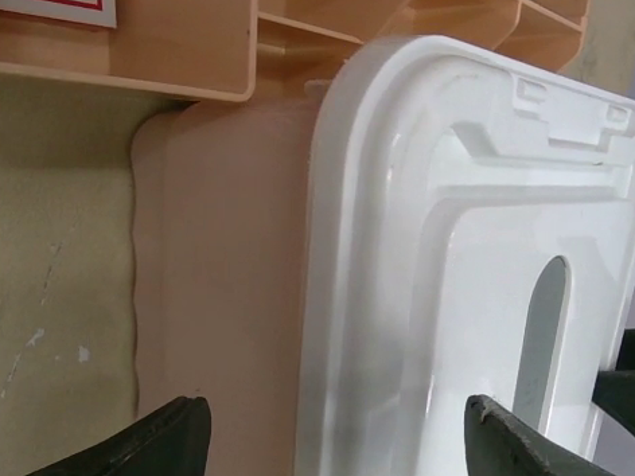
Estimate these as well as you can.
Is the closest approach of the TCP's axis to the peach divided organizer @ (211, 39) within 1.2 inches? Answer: no
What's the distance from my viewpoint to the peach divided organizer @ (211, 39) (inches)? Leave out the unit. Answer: 7.0
